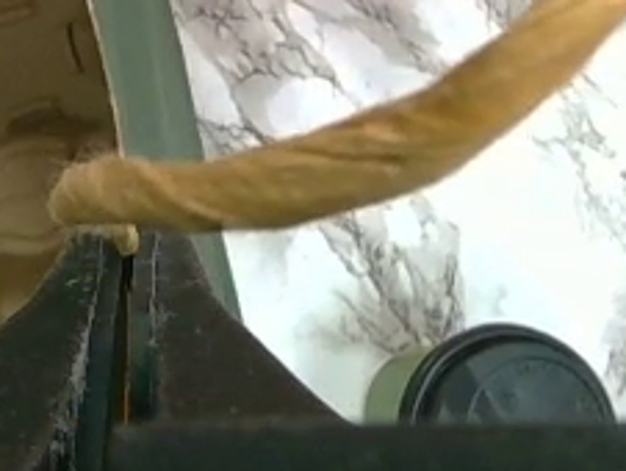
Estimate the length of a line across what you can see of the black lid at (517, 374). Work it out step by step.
Actual size ~ 7.2 cm
Opposite edges: (416, 374), (594, 374)
Size in pixels = 594 - 416 = 178 px
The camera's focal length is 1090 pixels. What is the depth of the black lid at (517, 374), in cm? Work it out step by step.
Distance from the camera = focal length * actual size / size in pixels = 1090 * 7.2 / 178 = 44.1 cm
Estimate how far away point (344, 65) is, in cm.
56.6
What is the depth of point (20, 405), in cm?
8.4
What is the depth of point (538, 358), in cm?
43.3
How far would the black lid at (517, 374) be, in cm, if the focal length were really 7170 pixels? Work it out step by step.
Distance from the camera = focal length * actual size / size in pixels = 7170 * 7.2 / 178 = 290.0 cm
